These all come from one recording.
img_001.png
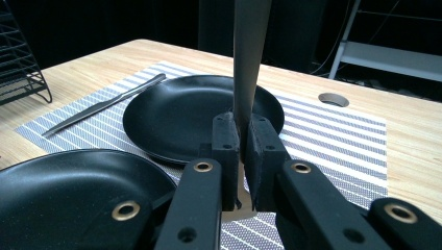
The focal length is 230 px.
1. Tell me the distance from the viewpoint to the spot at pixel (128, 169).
around 215 millimetres
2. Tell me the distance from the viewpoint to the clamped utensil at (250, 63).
around 76 millimetres
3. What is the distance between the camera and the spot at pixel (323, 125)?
around 325 millimetres
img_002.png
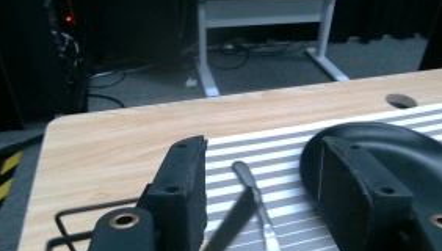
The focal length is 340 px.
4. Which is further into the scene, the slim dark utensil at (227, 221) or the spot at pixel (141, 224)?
the slim dark utensil at (227, 221)
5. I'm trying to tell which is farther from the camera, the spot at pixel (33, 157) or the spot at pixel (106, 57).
the spot at pixel (106, 57)
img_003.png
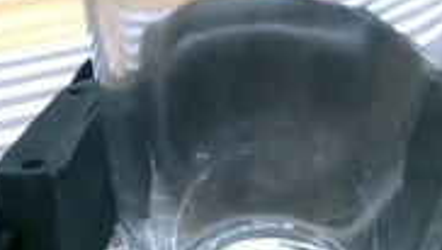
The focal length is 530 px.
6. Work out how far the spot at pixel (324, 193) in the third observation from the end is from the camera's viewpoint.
around 60 millimetres
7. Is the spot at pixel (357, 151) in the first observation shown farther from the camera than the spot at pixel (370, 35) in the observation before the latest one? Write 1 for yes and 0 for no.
0
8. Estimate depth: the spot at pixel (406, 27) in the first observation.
around 1461 millimetres
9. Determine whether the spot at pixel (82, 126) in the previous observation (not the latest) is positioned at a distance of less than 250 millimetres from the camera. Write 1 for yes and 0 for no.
0
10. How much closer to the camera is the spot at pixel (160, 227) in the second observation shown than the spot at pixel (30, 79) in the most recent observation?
268 millimetres
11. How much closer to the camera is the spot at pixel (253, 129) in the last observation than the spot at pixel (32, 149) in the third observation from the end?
211 millimetres
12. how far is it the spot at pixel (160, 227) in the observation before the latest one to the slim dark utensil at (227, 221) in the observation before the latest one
around 79 millimetres
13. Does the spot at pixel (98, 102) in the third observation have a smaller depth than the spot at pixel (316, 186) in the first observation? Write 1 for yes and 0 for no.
0
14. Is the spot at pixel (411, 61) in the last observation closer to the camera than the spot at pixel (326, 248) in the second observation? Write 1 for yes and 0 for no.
1
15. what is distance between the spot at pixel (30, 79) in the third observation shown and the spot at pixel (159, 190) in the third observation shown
around 290 millimetres
